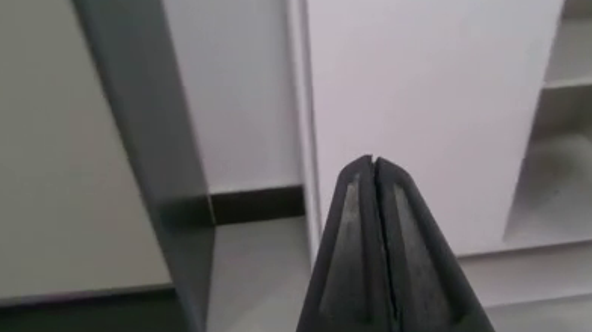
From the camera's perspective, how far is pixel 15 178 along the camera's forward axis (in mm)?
514

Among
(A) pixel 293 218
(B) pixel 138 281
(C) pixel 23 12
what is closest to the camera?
(C) pixel 23 12

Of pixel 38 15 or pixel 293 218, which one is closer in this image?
pixel 38 15

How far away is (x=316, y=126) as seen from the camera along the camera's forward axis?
514 millimetres

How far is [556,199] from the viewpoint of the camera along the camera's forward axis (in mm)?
694

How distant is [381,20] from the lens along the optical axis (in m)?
0.453

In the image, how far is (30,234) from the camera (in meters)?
0.556

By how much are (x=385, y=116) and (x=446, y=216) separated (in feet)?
0.572

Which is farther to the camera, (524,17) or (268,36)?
(268,36)

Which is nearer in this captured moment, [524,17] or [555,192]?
[524,17]

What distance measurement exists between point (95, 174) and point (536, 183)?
604 mm

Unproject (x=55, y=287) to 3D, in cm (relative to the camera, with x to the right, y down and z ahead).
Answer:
(-28.8, 14.7, 60.7)

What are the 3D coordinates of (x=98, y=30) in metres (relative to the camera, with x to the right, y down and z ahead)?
(-0.169, -0.116, 0.447)

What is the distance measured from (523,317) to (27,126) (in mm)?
684

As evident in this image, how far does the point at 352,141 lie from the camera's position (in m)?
0.528

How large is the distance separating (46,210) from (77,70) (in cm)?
17.1

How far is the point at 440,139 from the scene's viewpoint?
53.7 cm

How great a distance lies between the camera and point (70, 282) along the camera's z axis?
23.81 inches

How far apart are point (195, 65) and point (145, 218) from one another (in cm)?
27.7

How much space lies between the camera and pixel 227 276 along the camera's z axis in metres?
0.793

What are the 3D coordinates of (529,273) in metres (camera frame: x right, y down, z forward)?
(0.361, 0.167, 0.727)

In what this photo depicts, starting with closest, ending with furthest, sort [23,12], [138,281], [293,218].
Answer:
[23,12] → [138,281] → [293,218]

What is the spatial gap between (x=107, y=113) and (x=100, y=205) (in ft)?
0.376
